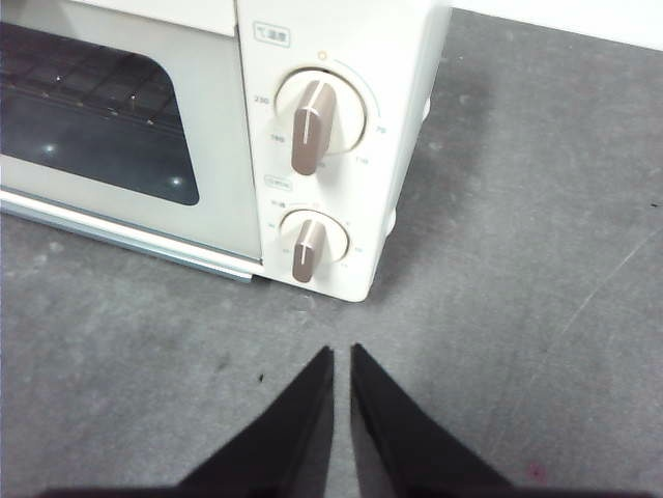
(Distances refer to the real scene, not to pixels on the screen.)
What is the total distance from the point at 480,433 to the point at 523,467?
0.027m

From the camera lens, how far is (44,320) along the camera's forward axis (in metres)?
0.285

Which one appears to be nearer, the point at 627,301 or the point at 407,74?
the point at 407,74

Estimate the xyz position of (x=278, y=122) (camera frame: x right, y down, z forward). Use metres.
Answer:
(-0.025, -0.051, 0.190)

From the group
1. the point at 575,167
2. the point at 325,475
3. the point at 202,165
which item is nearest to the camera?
the point at 325,475

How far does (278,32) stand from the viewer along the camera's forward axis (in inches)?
6.33

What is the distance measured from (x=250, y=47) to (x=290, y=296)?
0.176 meters

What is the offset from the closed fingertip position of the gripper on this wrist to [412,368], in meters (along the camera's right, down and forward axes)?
(0.043, 0.044, 0.161)

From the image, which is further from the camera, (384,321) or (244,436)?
(384,321)

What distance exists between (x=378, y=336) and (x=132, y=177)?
0.174 metres

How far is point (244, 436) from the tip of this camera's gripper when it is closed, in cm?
4.8

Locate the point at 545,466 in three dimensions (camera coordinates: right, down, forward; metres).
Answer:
(0.111, 0.118, 0.254)

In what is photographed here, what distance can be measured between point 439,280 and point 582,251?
0.118 metres

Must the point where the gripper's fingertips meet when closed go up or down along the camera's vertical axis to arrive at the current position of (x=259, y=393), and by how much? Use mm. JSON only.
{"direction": "down", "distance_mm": 54}

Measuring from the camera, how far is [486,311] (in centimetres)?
31.4

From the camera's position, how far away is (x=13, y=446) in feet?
0.783

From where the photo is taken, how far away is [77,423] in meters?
0.249

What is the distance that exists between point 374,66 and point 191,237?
16.8cm

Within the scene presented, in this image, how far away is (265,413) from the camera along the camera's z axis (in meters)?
0.086

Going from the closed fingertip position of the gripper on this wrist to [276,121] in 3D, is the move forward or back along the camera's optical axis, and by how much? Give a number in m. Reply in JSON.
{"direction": "forward", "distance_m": 0.067}

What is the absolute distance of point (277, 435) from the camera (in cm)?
7.9

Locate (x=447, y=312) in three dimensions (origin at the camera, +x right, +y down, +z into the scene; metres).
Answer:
(0.071, 0.043, 0.311)

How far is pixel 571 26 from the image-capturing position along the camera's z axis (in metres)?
0.578

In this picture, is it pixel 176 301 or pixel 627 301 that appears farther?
pixel 627 301

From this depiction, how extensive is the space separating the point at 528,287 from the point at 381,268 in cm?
10.4

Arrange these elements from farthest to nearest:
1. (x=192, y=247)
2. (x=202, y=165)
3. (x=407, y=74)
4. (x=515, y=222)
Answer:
(x=515, y=222)
(x=192, y=247)
(x=202, y=165)
(x=407, y=74)

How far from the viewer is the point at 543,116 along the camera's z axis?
46.2 centimetres
